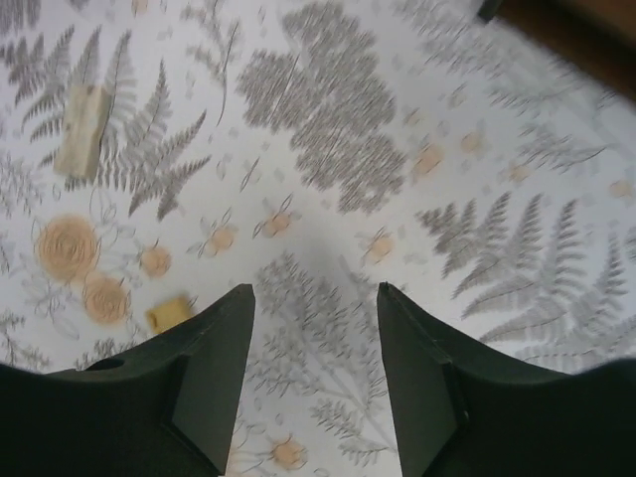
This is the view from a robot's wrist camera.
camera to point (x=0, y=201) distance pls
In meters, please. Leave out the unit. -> 0.243
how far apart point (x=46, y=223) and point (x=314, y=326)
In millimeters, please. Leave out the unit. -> 179
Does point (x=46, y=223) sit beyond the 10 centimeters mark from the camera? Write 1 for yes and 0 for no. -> 1
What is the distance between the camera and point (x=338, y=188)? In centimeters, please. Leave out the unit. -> 23.1
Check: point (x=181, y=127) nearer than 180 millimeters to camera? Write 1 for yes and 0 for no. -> 0
